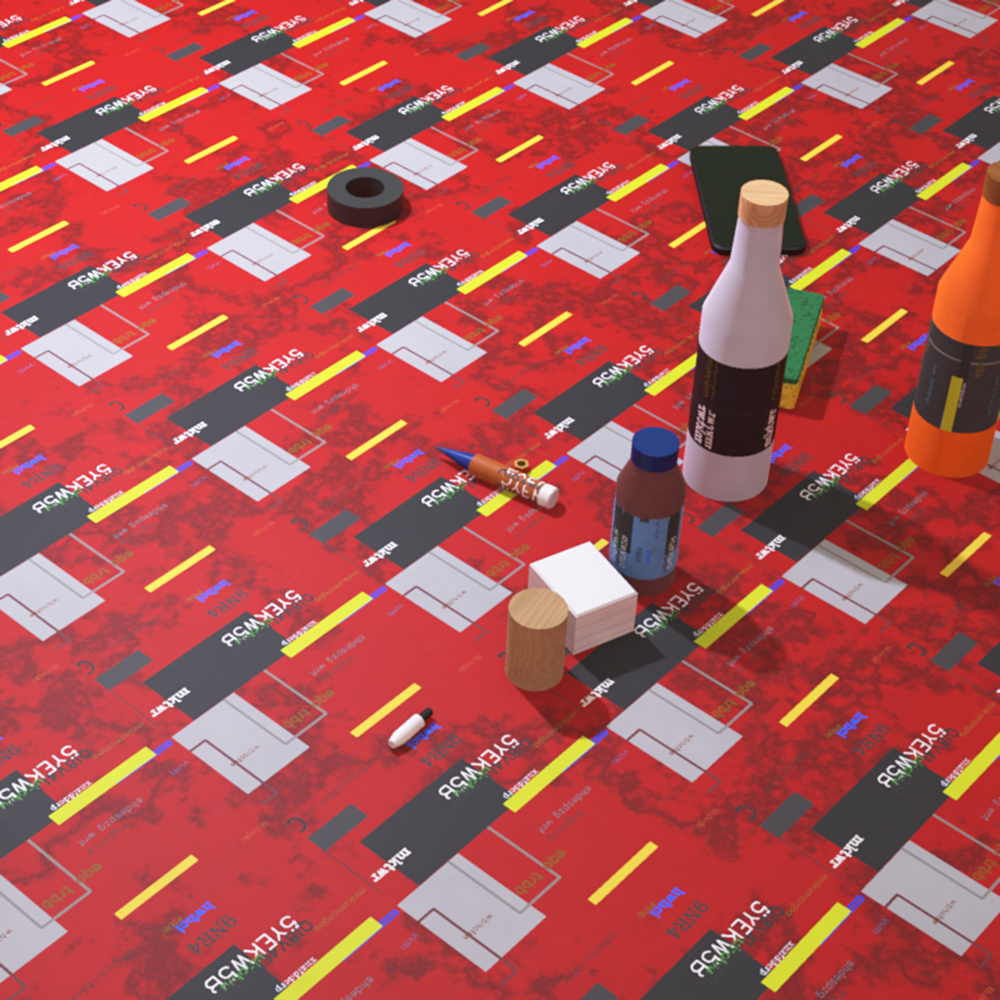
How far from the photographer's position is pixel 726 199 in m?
1.703

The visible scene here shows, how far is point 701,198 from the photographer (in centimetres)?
170.6

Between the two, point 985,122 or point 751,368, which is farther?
point 985,122

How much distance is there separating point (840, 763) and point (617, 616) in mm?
168

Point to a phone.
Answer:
(725, 184)

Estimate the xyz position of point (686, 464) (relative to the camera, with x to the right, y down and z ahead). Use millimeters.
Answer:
(130, -25, 1431)

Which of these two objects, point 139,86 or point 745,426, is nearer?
point 745,426

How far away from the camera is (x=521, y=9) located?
6.437ft

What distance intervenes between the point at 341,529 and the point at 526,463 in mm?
143

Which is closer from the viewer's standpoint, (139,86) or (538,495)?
(538,495)

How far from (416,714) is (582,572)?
0.147 metres

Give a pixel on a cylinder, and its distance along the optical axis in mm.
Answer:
(536, 639), 1249 mm

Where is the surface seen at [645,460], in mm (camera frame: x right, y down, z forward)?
(91, -25, 1284)

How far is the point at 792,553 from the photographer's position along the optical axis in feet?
4.542

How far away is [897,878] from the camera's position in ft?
3.858

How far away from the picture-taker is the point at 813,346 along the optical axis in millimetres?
1565

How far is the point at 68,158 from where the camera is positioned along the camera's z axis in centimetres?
173.0

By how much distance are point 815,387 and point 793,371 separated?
42 millimetres

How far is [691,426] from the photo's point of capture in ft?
4.618
